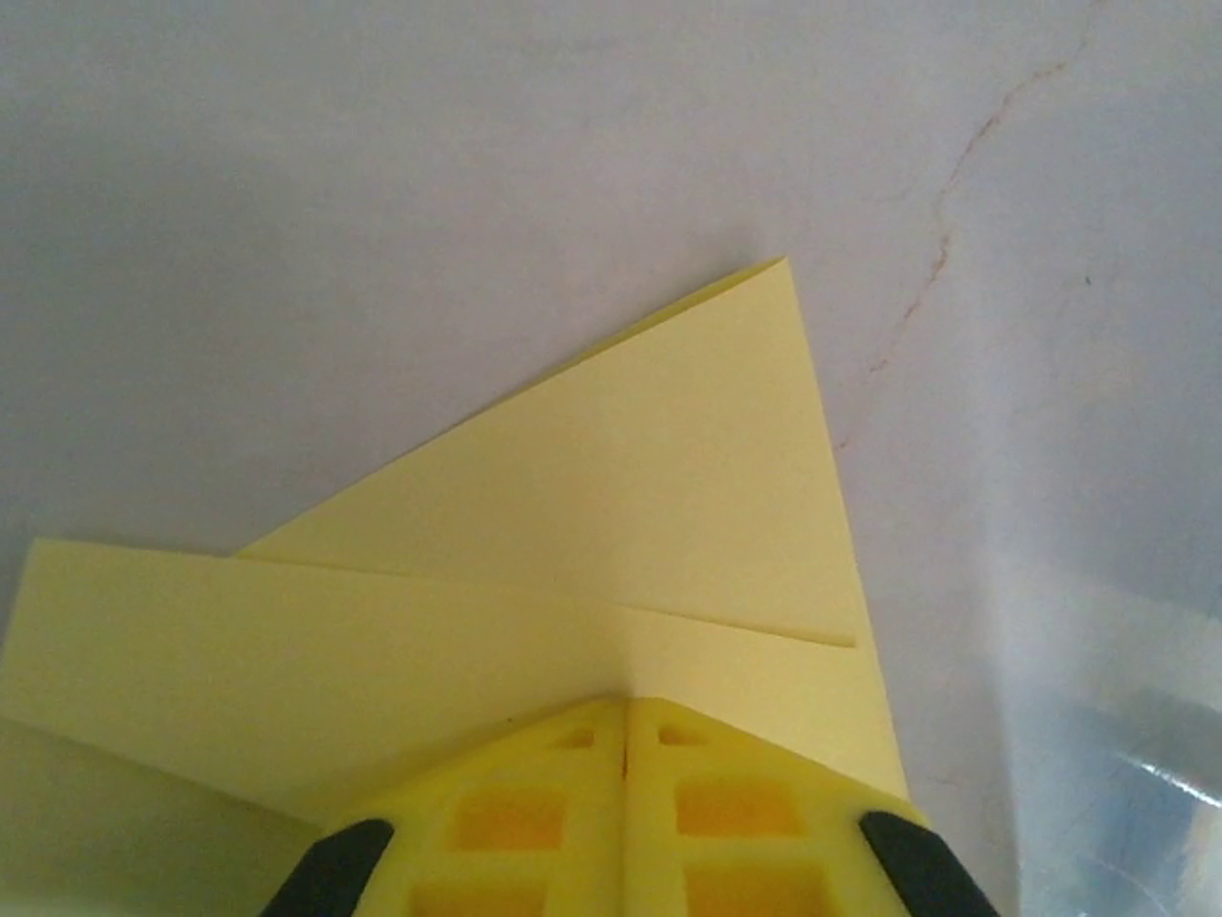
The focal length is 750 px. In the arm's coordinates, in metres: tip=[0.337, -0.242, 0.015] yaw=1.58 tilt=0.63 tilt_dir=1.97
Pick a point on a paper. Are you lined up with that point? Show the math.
Paper: pixel (659, 476)
Going straight down, the gripper lands at: (615, 729)
Gap right in the image ≈ 0.004 m
Gap up in the image ≈ 0.033 m
Image right, in the arm's axes = (cos(yaw), sin(yaw)) = (cos(1.58), sin(1.58)) = (-0.009, 1.000)
Image up, in the arm's axes = (-sin(yaw), cos(yaw)) = (-1.000, -0.009)
Move = gap right × image right + gap up × image up = 0.004 × (-0.009, 1.000) + 0.033 × (-1.000, -0.009) = (-0.033, 0.004) m
Goal = tip + move = (0.337, -0.242) + (-0.033, 0.004) = (0.304, -0.238) m
Distance to move = √((-0.033)² + 0.004²) = 0.033 m
Lined up (within 0.02 m)? 0.033 ≥ 0.02, so no
